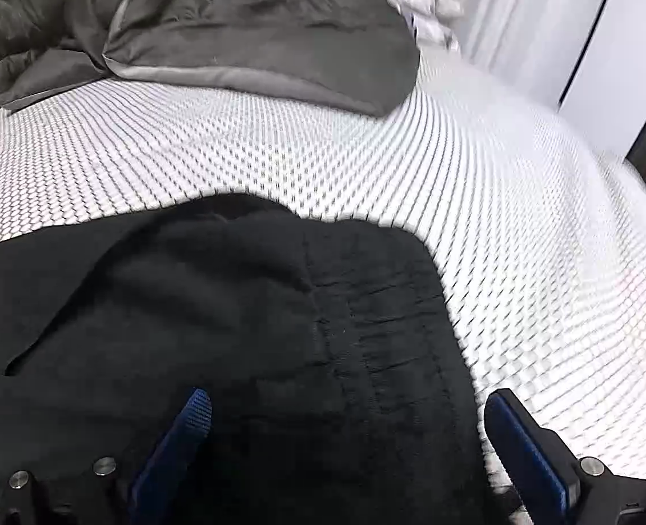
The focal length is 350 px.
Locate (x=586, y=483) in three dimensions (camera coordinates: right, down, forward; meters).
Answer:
(0.058, 0.048, 0.050)

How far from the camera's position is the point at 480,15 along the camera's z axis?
4.477 ft

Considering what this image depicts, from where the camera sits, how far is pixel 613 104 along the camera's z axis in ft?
3.645

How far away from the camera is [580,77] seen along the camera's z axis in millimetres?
1240

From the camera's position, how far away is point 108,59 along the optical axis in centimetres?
39.0

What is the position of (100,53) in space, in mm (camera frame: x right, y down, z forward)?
(-348, -332, 391)

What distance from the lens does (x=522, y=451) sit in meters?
0.072

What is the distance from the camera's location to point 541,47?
1.349 metres

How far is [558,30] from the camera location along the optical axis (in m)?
1.229

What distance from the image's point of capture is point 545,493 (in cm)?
5.5

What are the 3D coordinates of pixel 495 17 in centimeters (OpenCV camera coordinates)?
(87.6, -133.8, 136.5)

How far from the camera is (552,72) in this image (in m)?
1.383
